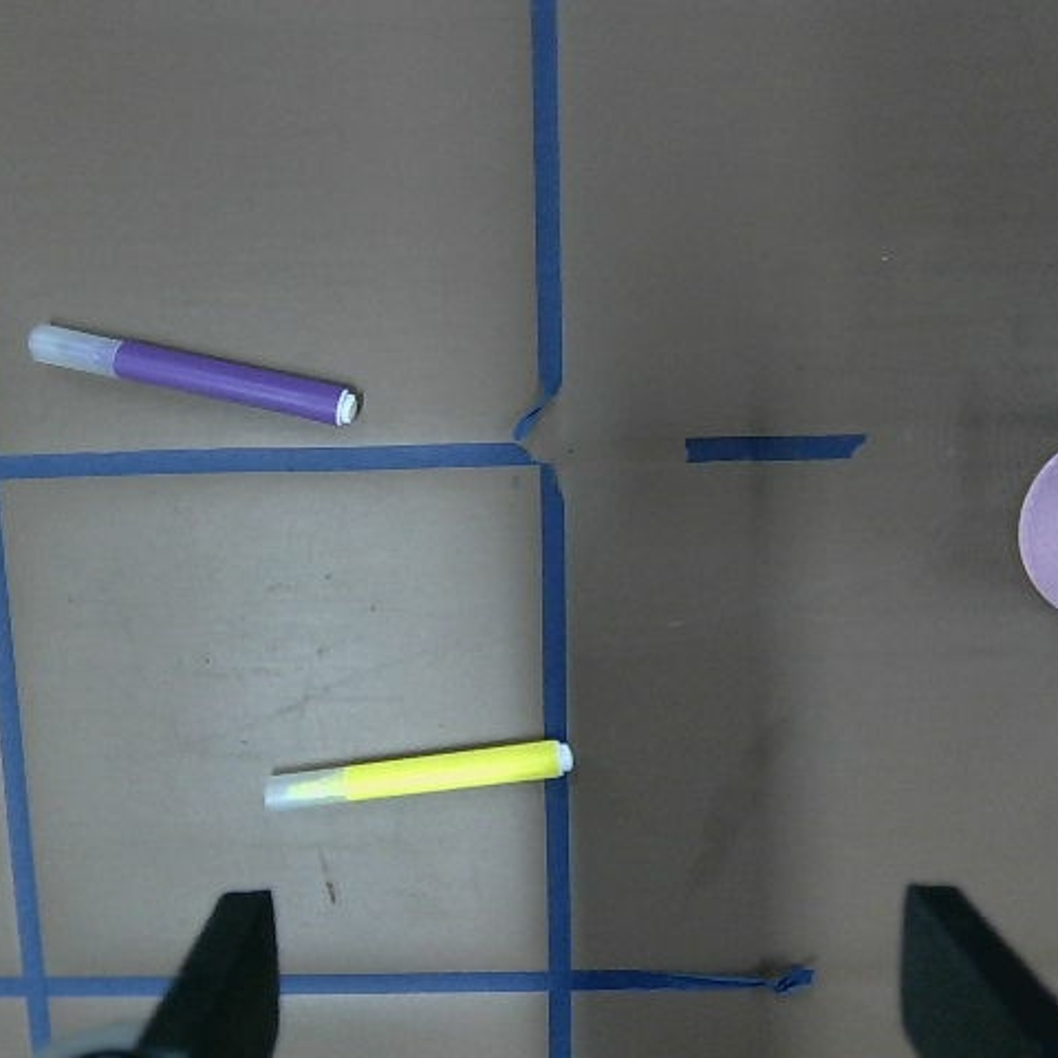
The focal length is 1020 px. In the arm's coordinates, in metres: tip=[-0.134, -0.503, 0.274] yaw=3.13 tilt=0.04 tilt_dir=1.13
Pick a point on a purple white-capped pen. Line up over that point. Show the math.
Purple white-capped pen: pixel (120, 358)
Spot straight below the gripper: (556, 573)
Gap right in the picture ≈ -0.177 m
Gap up in the picture ≈ 0.093 m
Picture right, in the arm's axes = (cos(yaw), sin(yaw)) = (cos(3.13), sin(3.13)) = (-1.000, 0.012)
Picture up, in the arm's axes = (-sin(yaw), cos(yaw)) = (-0.012, -1.000)
Move = gap right × picture right + gap up × picture up = -0.177 × (-1.000, 0.012) + 0.093 × (-0.012, -1.000) = (0.176, -0.095) m
New position = tip + move = (-0.134, -0.503) + (0.176, -0.095) = (0.042, -0.598) m
Distance to move = √(0.176² + (-0.095)²) = 0.200 m
Already lined up (within 0.02 m)? 0.200 ≥ 0.02, so no
